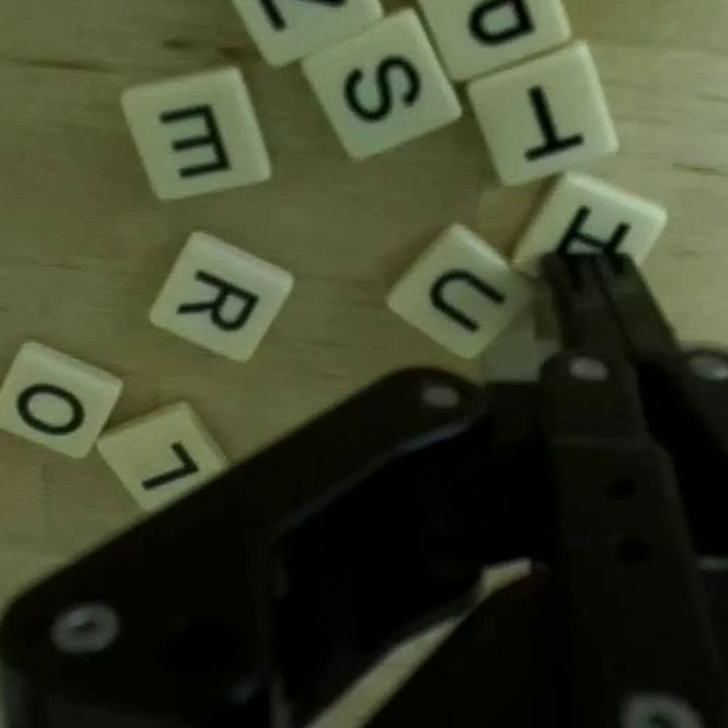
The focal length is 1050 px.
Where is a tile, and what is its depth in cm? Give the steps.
Pixel: (374, 75)
Opposite edges: (327, 115), (438, 61)
Span in the image = sqrt((438 - 327)**2 + (115 - 61)**2) = 123 px
True span ~ 1.8 cm
Depth = focal length * true span / span in the image = 1050 * 1.8 / 123 = 15.4 cm
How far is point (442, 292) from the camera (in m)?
0.176
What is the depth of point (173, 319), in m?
0.176
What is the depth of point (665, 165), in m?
0.166
